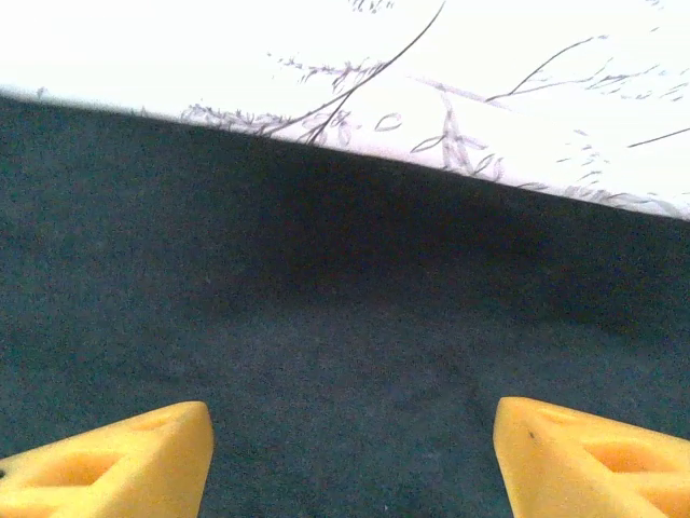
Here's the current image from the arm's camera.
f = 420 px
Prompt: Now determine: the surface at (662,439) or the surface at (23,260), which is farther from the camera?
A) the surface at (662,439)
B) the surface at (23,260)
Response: B) the surface at (23,260)

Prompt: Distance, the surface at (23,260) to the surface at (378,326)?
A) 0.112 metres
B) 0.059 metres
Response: A) 0.112 metres

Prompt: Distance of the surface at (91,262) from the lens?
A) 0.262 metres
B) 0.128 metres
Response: B) 0.128 metres

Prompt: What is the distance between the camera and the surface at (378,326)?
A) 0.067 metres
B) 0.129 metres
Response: B) 0.129 metres

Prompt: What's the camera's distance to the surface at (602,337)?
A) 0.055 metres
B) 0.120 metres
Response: B) 0.120 metres

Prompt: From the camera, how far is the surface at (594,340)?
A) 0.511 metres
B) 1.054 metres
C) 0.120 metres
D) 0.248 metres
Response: C) 0.120 metres

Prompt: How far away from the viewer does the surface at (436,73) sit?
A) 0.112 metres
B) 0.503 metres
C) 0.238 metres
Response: A) 0.112 metres

